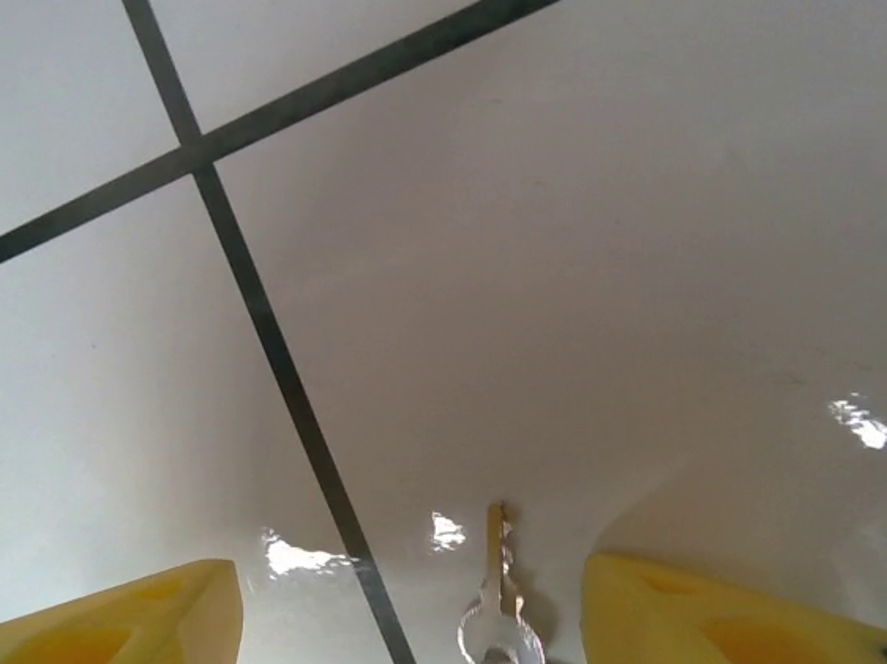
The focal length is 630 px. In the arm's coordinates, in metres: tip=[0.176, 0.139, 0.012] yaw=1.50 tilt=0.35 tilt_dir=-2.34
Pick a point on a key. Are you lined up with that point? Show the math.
Key: at (496, 582)
Spot straight below the gripper: (417, 571)
Error right in the picture ≈ 0.013 m
Error up in the picture ≈ 0.000 m
Picture right, in the arm's axes = (cos(yaw), sin(yaw)) = (cos(1.50), sin(1.50)) = (0.071, 0.997)
Picture up, in the arm's axes = (-sin(yaw), cos(yaw)) = (-0.997, 0.071)
Move = error right · picture right + error up · picture up = 0.013 · (0.071, 0.997) + 0.000 · (-0.997, 0.071) = (0.001, 0.013) m
Goal = tip + move = (0.176, 0.139) + (0.001, 0.013) = (0.177, 0.152) m
Distance to move = √(0.001² + 0.013²) = 0.013 m
Lined up (within 0.02 m)? 0.013 < 0.02, so yes
